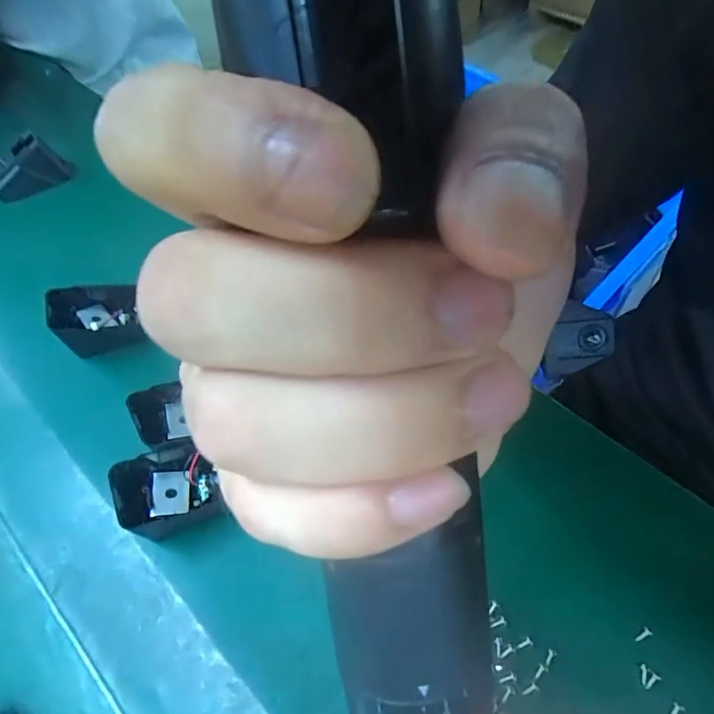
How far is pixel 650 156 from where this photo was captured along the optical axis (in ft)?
0.816

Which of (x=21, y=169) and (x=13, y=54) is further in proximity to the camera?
(x=13, y=54)

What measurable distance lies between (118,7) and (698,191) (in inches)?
29.64

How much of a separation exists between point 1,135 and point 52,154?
14.5 centimetres

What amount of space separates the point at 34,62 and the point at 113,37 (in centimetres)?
12.1

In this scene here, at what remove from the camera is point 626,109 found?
0.792 feet

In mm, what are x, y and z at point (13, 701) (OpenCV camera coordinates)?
(-178, 181, 258)

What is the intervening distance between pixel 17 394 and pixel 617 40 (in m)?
0.456

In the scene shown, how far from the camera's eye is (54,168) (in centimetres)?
50.1

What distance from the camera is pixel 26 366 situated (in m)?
0.425

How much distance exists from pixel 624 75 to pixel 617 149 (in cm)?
3.4

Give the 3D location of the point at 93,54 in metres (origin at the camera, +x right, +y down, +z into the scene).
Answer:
(-0.354, -0.407, 0.704)

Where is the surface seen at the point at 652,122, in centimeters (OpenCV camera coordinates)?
(14.7, -11.6, 24.2)

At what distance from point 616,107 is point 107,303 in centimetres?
35.8

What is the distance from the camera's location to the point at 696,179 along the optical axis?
9.76 inches

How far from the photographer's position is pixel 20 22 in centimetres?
64.5

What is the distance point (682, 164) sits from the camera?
24.6 centimetres

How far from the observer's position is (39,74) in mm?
633

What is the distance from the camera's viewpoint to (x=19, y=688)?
0.262 metres
